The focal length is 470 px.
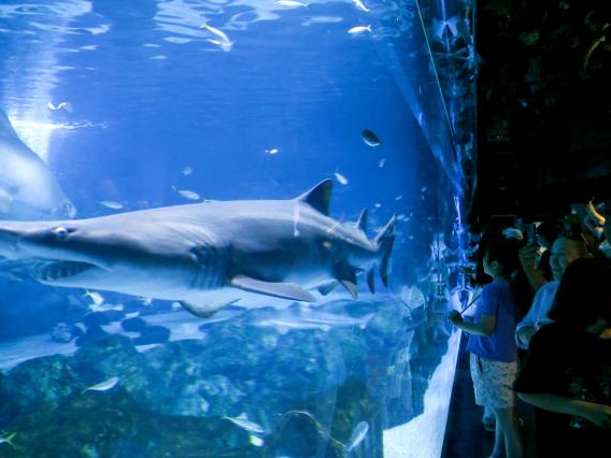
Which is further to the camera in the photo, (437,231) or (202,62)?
(202,62)

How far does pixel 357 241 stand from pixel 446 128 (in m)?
3.67

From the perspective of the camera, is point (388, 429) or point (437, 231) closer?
point (388, 429)

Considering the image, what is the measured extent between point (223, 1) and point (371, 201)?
4666 cm

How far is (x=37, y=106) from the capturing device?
2365 centimetres

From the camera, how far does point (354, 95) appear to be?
23.6 metres

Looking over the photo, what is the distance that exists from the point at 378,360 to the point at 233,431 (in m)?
1.61

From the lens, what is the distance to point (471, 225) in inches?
495

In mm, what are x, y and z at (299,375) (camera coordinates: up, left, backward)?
(-1634, 67, -5278)

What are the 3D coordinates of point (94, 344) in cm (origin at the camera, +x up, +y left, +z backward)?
(-166, 304, -673)

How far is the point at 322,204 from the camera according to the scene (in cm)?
430

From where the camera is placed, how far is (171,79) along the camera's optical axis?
21949 mm

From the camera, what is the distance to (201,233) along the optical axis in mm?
3116

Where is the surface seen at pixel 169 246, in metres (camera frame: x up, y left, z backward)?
(-0.11, 0.83, -2.87)

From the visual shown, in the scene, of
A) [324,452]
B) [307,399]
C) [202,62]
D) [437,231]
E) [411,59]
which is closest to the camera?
[324,452]

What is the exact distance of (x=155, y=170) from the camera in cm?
6727

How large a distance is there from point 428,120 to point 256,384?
15.1 ft

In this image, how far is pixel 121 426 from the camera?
4.70 metres

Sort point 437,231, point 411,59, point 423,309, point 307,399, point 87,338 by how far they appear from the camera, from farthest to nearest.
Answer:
point 87,338
point 437,231
point 423,309
point 411,59
point 307,399

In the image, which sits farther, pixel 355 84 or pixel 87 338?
pixel 355 84

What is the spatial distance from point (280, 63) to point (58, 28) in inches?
330

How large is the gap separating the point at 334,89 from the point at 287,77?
3.13 metres

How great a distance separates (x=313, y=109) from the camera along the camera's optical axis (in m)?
28.7
